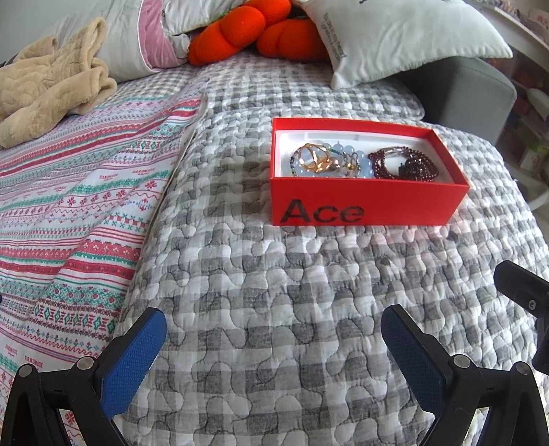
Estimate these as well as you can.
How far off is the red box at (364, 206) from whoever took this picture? 20.6 centimetres, roughly.
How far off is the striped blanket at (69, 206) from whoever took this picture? 32.6 centimetres, roughly.
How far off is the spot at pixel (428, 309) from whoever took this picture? 17.3 centimetres, roughly.
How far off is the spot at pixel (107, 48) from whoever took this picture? 51.5 centimetres, roughly.
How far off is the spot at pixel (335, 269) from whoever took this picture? 20.1 centimetres, roughly.
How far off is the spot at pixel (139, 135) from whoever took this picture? 42.5 centimetres, roughly.
